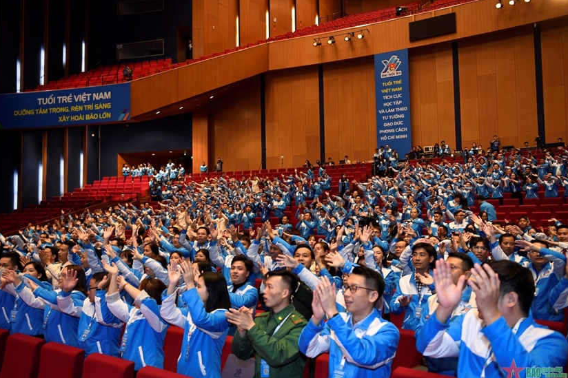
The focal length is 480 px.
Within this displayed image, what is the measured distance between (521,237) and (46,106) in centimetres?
1635

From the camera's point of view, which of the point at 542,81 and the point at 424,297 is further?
the point at 542,81

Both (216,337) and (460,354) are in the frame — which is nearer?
(460,354)

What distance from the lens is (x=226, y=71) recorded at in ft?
54.7

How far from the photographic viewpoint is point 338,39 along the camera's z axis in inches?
643

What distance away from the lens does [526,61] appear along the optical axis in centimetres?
1434

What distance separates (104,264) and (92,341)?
2.20 feet

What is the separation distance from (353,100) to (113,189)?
887cm

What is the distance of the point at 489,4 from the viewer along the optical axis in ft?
45.9

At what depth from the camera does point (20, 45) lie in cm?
1758

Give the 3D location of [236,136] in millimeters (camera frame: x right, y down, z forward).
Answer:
(-1844, -2015, 18298)

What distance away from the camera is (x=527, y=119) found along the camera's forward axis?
14245 millimetres

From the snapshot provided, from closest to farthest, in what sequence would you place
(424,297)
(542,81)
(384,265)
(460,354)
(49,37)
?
1. (460,354)
2. (424,297)
3. (384,265)
4. (542,81)
5. (49,37)

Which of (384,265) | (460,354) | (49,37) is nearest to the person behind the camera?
(460,354)

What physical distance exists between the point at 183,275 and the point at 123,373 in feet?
2.17

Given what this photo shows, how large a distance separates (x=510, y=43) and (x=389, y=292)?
1314cm

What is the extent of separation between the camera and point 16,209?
16010 millimetres

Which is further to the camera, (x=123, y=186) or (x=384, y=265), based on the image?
(x=123, y=186)

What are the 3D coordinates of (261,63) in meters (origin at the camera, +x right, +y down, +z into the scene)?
(-0.81, -4.55, 17.20)

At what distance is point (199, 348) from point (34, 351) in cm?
130

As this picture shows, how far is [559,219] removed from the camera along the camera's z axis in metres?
8.00

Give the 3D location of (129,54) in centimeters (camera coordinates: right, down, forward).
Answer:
(-661, -574, 2032)

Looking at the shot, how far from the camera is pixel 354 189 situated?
1155 cm
